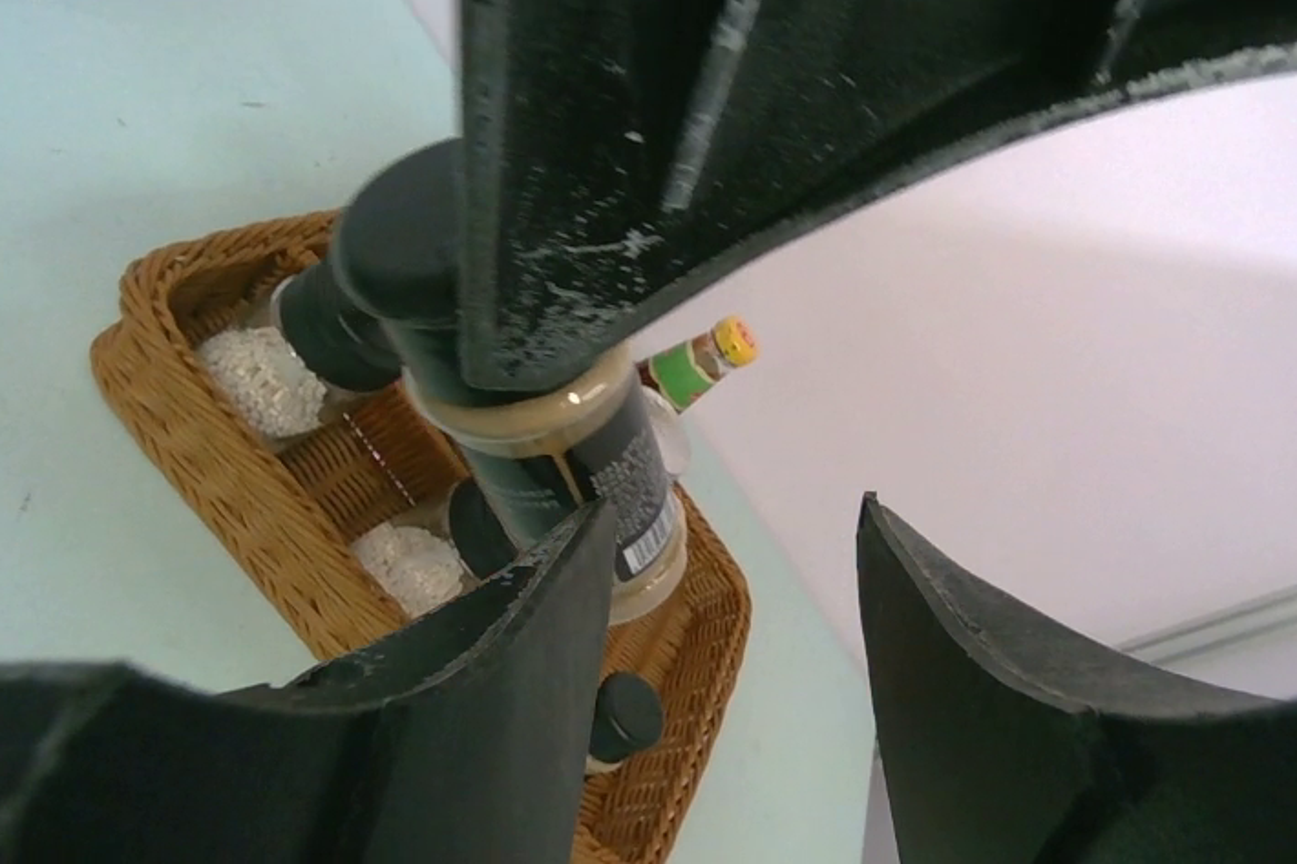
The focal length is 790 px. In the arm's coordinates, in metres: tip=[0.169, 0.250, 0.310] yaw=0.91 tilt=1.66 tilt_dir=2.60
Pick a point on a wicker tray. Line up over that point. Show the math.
Wicker tray: at (285, 506)
Spot straight below the gripper: (49, 863)
Error right in the picture: about -0.006 m (measured parallel to the ground, though from here the point appears right of the landing spot)
Error up in the picture: about 0.130 m
Picture right, in the arm's axes = (cos(yaw), sin(yaw)) = (cos(0.91), sin(0.91)) = (0.614, 0.790)
Picture up, in the arm's axes = (-sin(yaw), cos(yaw)) = (-0.790, 0.614)
Move = error right * picture right + error up * picture up = -0.006 * (0.614, 0.790) + 0.130 * (-0.790, 0.614) = (-0.106, 0.075) m
Target = tip + move = (0.169, 0.250) + (-0.106, 0.075) = (0.063, 0.325) m
Distance to move = sqrt((-0.106)^2 + 0.075^2) = 0.130 m
Lined up before the move (within 0.02 m)? 0.130 >= 0.02, so no
